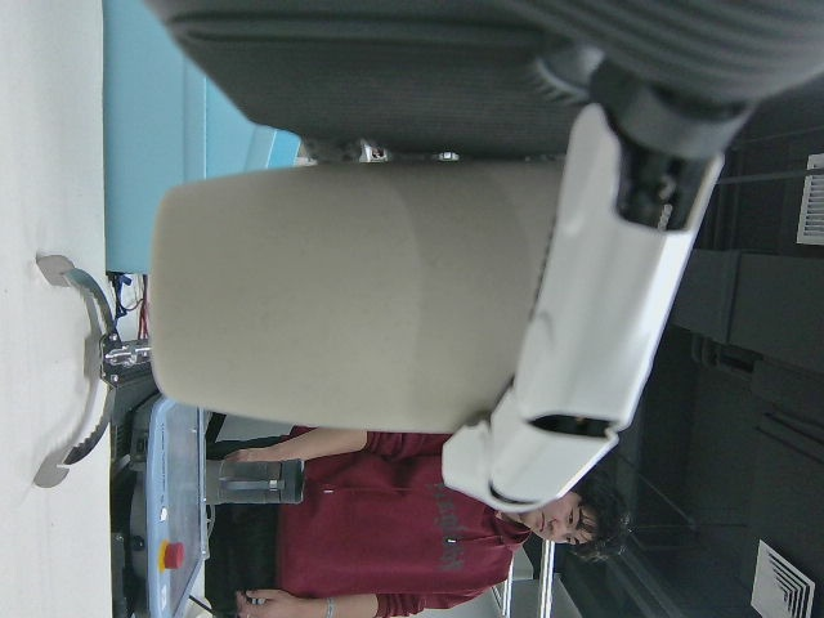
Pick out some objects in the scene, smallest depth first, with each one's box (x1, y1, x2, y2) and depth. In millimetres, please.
1. light blue panel: [103, 0, 300, 273]; 531 mm
2. red emergency stop button: [162, 542, 185, 569]; 671 mm
3. gray cup: [218, 460, 304, 503]; 986 mm

